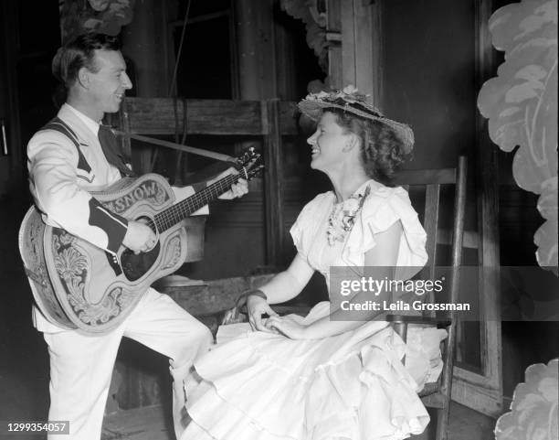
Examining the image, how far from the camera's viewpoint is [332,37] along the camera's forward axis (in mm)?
4355

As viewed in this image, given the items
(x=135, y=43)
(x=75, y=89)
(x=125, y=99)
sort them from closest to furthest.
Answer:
(x=75, y=89) < (x=125, y=99) < (x=135, y=43)

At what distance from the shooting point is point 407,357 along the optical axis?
2787mm

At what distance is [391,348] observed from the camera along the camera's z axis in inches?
101

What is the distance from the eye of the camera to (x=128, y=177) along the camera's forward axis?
337 centimetres

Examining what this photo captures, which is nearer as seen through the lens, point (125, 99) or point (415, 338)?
point (415, 338)

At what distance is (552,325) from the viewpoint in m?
3.62

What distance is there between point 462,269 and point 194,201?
1.52 m

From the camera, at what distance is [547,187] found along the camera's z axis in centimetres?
205

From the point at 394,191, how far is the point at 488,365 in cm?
140

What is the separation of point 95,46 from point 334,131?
1189mm

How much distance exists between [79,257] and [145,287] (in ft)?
1.22

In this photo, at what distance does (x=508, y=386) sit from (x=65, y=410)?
220 centimetres

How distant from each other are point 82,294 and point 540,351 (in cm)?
225

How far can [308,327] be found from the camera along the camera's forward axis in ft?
8.84

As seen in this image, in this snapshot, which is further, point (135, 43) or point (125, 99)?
point (135, 43)

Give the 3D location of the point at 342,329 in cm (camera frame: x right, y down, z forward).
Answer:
(24, 41, 269)

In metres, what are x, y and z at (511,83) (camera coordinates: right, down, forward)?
(0.68, -0.40, 2.13)

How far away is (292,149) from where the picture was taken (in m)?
6.19

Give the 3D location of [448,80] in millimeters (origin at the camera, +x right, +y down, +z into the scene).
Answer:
(898, -736, 3840)

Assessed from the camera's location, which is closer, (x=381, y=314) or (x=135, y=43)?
(x=381, y=314)

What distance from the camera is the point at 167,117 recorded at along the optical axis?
432 centimetres

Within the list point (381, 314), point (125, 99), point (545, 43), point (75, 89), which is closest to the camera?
point (545, 43)
